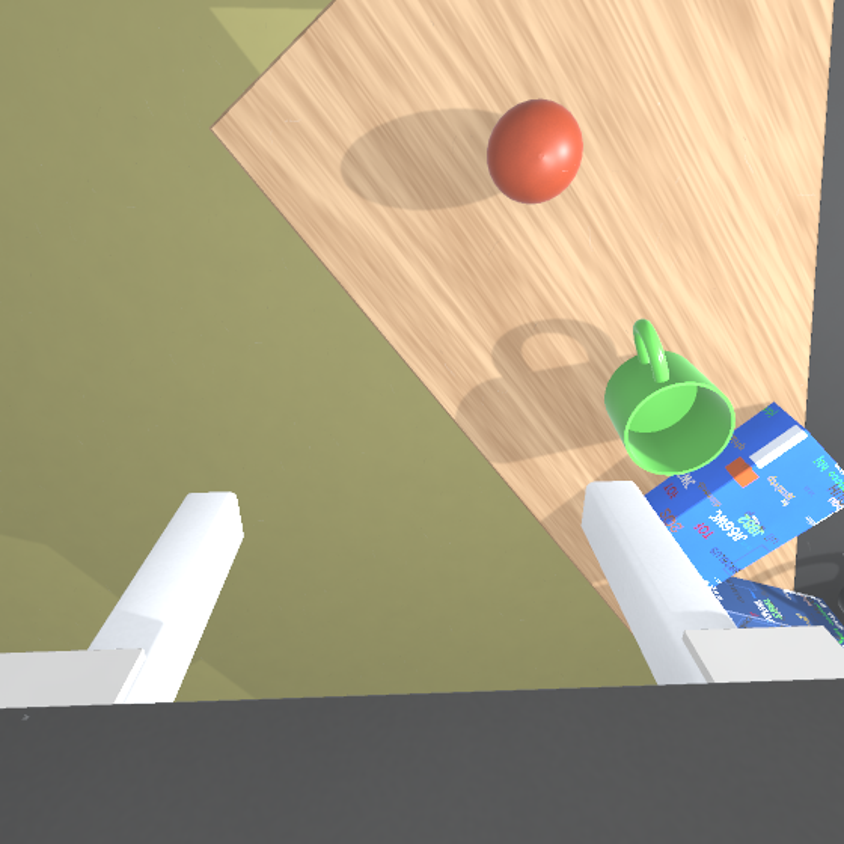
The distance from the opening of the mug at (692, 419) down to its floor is 0.057 meters.
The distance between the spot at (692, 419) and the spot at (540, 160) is 0.236 meters.
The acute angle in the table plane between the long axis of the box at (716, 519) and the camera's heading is 38°.
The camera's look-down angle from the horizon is 61°.
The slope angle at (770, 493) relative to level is 0°.
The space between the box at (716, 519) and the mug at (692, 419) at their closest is 0.038 meters.
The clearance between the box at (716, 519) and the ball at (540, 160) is 0.243 meters.
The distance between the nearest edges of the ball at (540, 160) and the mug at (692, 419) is 0.101 meters.
